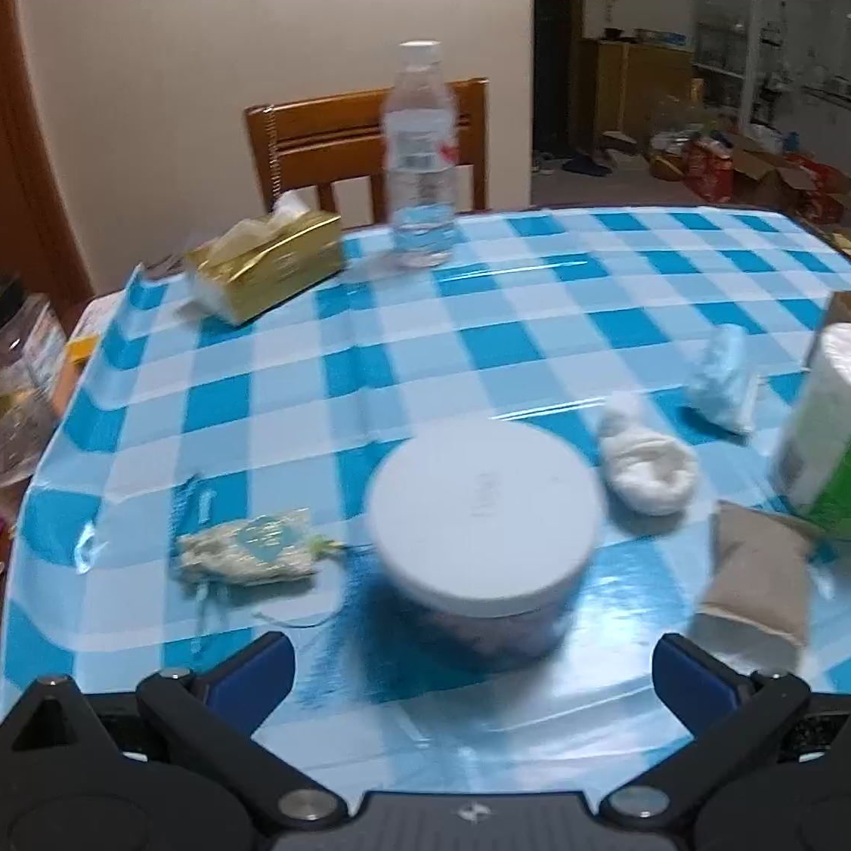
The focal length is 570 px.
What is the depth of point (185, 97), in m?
1.358
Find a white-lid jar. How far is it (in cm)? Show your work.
Position in the image: (480, 527)
Endpoints: (387, 455), (580, 590)
Apparent size = √((580 - 387)² + (590 - 455)²) = 236 px
Real size ≈ 10.3 cm
Distance from the camera = focal length × real size / apparent size = 570 × 10.3 / 236 = 24.9 cm
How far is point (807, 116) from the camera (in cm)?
325.0
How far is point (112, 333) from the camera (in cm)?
43.0
